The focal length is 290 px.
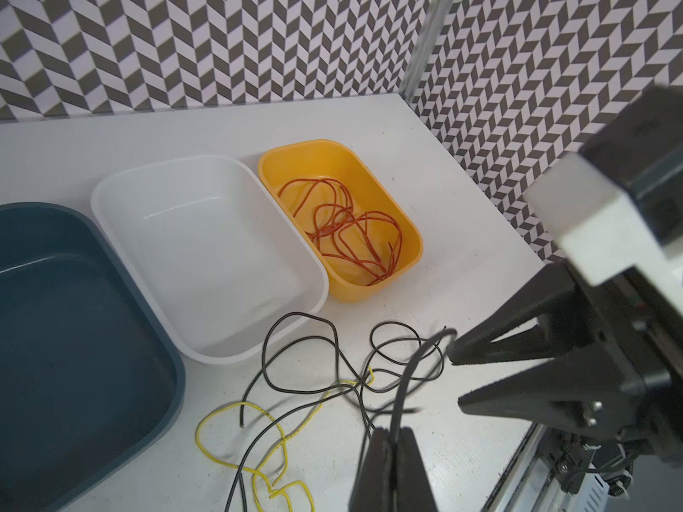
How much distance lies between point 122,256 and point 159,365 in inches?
4.37

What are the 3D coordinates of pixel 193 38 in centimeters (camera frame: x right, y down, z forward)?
(-21.6, -30.3, 49.5)

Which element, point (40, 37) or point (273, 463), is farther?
point (40, 37)

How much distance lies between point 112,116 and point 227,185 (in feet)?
0.719

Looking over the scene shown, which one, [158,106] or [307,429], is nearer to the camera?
[307,429]

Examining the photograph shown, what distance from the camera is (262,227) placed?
43.6 centimetres

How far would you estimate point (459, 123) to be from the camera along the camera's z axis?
721mm

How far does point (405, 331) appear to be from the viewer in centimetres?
42.7

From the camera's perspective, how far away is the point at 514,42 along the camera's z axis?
58.3 centimetres

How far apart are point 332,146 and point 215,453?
1.417 feet

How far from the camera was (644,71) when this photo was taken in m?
0.434

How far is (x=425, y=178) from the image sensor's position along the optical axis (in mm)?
674

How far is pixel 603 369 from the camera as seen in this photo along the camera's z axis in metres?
0.102

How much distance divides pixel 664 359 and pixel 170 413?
1.080 ft

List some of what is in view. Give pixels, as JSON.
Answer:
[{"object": "black cable", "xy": [408, 376]}]

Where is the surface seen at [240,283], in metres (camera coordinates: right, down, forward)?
(-0.130, 0.037, 0.403)

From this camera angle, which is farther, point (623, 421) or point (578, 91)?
point (578, 91)

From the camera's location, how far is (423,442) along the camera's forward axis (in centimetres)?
33.9
